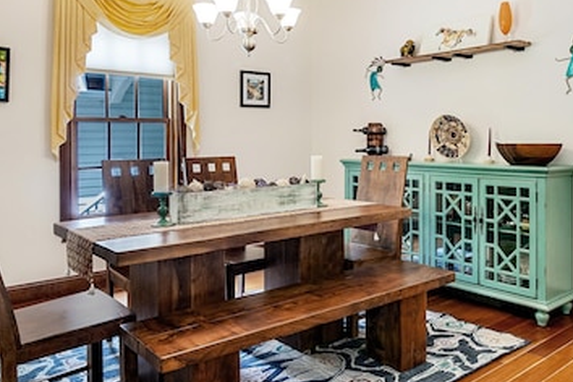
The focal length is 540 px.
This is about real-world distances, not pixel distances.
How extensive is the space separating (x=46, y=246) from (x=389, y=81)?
3200 mm

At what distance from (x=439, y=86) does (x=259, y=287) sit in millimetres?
2250

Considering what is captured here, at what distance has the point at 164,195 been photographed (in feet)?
8.57

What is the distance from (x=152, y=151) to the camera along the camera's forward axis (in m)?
4.72

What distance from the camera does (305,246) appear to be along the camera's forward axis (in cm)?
284

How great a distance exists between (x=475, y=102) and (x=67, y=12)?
318 centimetres

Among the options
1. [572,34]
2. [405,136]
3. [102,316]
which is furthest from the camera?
[405,136]

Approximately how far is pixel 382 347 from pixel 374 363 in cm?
10

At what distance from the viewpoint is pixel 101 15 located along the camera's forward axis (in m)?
4.23

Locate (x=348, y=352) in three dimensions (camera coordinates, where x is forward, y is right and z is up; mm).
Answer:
(3037, 356, -911)

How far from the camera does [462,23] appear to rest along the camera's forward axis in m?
4.21

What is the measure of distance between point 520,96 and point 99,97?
3.26 meters

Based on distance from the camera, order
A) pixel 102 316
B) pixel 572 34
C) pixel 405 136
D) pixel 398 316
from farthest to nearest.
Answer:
pixel 405 136, pixel 572 34, pixel 398 316, pixel 102 316

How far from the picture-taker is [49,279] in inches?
165

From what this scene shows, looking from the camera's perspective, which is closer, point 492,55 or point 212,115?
point 492,55

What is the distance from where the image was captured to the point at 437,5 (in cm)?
444

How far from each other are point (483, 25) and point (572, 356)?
2.44 metres

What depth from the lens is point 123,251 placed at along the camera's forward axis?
203cm

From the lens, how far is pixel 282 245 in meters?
3.01

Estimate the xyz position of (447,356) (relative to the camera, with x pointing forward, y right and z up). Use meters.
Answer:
(2.94, 0.89, -0.92)

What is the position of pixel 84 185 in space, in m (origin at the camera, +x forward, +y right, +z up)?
(4.37, -1.60, 0.04)

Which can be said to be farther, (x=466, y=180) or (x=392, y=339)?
(x=466, y=180)

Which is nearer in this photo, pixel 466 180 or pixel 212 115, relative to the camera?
pixel 466 180
